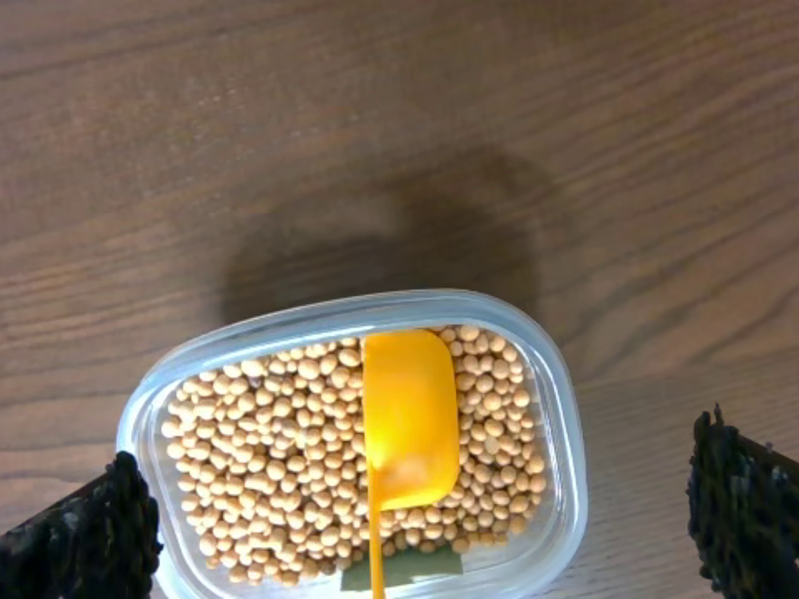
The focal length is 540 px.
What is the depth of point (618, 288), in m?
0.25
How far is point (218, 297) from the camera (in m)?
0.25
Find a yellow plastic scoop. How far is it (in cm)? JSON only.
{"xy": [408, 375], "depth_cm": 18.6}
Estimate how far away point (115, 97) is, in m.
0.24
